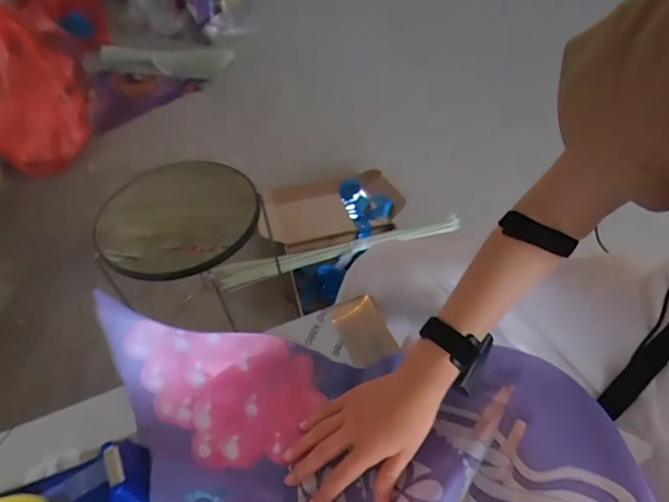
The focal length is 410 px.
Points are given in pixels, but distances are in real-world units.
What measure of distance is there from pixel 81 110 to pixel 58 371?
4.130 feet

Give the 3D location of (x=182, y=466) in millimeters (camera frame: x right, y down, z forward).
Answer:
(-152, 215, 412)

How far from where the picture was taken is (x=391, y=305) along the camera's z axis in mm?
573

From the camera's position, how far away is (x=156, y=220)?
748mm

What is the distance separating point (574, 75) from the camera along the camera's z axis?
28.7 centimetres

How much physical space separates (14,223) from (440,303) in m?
1.627

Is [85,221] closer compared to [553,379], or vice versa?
[553,379]

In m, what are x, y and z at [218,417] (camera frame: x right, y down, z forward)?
(-0.131, 0.187, 0.465)

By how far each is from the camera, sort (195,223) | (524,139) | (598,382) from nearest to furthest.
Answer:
1. (598,382)
2. (524,139)
3. (195,223)

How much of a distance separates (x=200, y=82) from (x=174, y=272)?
7.671 feet

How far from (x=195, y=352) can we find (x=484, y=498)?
0.340 m

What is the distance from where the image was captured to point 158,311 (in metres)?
1.077

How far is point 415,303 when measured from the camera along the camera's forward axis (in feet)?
1.873

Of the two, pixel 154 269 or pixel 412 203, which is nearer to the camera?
pixel 154 269

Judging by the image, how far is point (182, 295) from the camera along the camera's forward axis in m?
1.066

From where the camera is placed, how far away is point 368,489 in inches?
16.28

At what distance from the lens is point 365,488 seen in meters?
0.415

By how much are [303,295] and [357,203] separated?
420 mm

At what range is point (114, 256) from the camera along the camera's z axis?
0.698m

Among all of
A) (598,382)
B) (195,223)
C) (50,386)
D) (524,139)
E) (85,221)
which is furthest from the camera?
(85,221)

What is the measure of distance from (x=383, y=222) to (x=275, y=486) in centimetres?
95.3

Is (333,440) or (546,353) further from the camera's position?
(546,353)

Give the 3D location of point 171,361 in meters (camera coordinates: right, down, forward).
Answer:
(-0.187, 0.127, 0.475)
